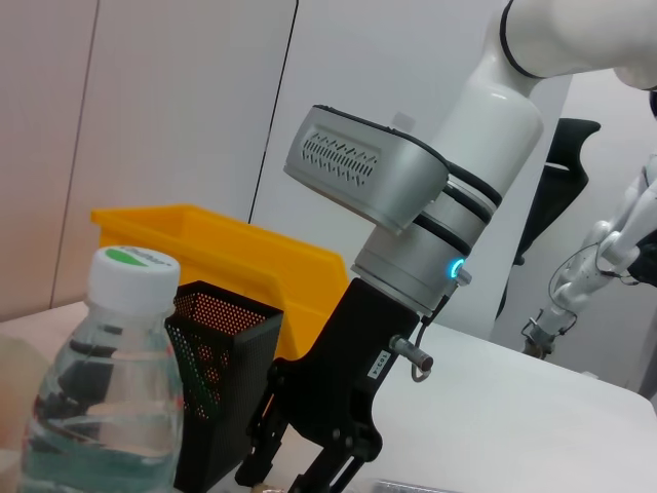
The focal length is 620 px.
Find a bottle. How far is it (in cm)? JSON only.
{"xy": [104, 431], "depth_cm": 22.2}
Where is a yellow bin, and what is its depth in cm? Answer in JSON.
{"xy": [300, 277], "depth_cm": 60.7}
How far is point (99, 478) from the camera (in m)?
0.224
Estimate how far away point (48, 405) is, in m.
0.226
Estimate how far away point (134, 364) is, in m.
0.228
